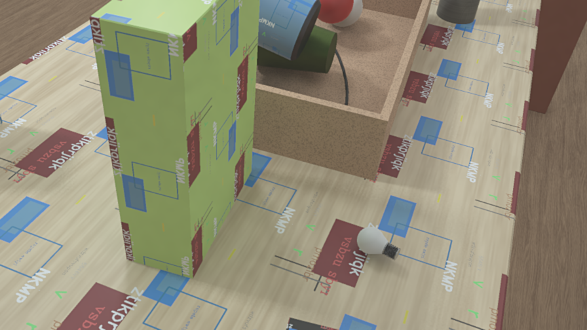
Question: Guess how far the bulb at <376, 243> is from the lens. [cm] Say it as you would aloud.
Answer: fifty centimetres

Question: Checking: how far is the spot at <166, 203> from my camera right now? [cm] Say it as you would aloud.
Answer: forty-two centimetres

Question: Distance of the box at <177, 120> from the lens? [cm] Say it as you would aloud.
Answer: thirty-seven centimetres

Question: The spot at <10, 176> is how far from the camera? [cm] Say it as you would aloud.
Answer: fifty-five centimetres

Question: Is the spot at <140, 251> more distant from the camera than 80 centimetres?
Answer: nope

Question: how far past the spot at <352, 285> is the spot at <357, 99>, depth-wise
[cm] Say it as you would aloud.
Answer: twenty-one centimetres

